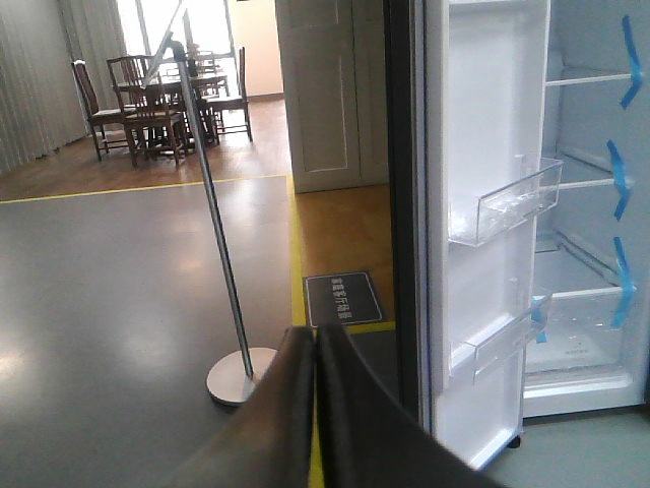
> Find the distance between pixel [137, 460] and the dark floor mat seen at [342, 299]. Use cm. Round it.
~97 cm
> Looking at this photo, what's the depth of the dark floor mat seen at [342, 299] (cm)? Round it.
~205 cm
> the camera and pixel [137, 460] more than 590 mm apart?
yes
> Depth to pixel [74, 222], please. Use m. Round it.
~3.36 m
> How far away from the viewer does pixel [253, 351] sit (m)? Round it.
~1.71 m
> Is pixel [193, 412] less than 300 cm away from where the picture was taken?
yes
